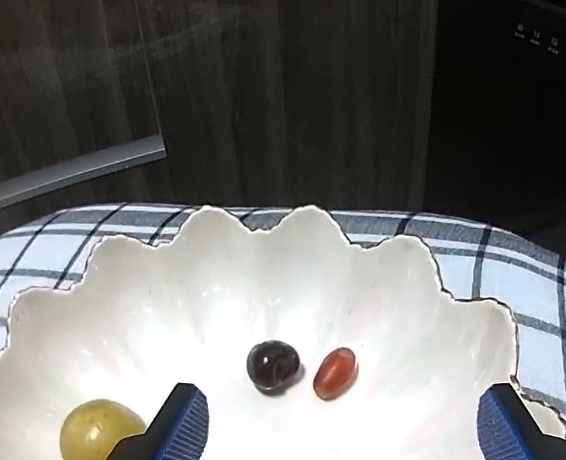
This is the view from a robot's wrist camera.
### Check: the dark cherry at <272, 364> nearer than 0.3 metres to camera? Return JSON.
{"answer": true}

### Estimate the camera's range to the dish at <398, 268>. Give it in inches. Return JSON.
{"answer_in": 9.7}

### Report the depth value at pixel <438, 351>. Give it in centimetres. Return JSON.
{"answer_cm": 22.0}

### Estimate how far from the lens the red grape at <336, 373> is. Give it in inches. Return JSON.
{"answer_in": 9.7}

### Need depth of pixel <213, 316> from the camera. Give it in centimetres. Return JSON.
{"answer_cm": 28.2}

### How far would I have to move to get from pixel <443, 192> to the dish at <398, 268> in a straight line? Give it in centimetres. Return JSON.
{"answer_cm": 53.1}

